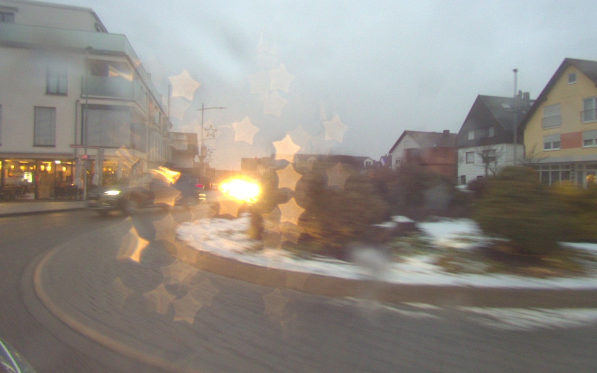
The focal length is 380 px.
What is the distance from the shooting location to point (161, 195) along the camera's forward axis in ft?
49.5

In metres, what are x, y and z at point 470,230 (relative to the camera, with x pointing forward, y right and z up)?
(7.38, 3.40, -0.84)

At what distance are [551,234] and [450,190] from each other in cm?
447

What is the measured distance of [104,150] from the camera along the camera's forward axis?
24.5m

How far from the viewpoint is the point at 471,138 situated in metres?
48.5

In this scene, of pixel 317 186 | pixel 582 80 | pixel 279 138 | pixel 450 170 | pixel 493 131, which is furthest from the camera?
pixel 493 131

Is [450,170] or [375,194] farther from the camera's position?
[450,170]

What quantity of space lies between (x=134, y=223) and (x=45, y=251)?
4.26m

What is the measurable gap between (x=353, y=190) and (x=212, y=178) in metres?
64.1

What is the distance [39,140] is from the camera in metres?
23.9

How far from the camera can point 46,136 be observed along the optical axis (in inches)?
946

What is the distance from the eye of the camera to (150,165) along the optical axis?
121ft

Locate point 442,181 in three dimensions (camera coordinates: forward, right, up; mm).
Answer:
(8956, 3472, 124)

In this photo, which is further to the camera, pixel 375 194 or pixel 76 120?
pixel 76 120

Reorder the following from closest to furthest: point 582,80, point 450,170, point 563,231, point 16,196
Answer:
point 563,231 → point 450,170 → point 16,196 → point 582,80

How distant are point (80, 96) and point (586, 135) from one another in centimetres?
3963

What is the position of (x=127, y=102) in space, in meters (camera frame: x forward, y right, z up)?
(24.89, -11.20, 5.38)

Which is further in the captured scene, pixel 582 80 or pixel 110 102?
pixel 582 80

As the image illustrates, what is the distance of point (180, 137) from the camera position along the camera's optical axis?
74.0 m

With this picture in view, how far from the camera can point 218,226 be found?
9.26m

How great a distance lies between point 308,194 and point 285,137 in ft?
3.51

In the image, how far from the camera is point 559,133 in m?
34.3

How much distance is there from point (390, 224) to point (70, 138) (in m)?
23.3
